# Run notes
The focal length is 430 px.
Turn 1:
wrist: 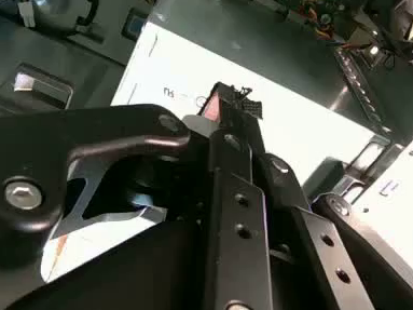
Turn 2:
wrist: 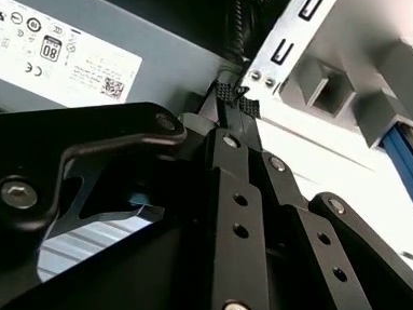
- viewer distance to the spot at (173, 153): 11.7 cm
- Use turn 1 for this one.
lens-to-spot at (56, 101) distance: 22.2 cm
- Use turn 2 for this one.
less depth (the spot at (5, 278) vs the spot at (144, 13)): the spot at (5, 278)
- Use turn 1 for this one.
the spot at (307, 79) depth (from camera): 23.5 cm
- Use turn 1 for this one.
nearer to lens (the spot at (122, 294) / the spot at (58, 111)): the spot at (122, 294)
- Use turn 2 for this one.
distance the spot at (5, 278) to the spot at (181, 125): 6.6 cm
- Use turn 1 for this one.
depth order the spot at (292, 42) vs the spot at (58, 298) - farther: the spot at (292, 42)
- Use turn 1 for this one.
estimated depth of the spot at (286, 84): 21.3 cm
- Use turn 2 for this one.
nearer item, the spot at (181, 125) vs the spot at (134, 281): the spot at (134, 281)
